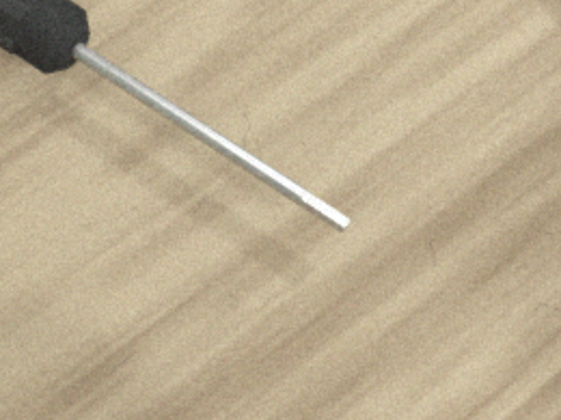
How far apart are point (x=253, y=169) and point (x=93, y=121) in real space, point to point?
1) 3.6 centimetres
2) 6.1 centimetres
1)
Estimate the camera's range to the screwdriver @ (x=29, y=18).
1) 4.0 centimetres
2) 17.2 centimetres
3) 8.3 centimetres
2)
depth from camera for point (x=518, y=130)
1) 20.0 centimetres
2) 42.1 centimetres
1)
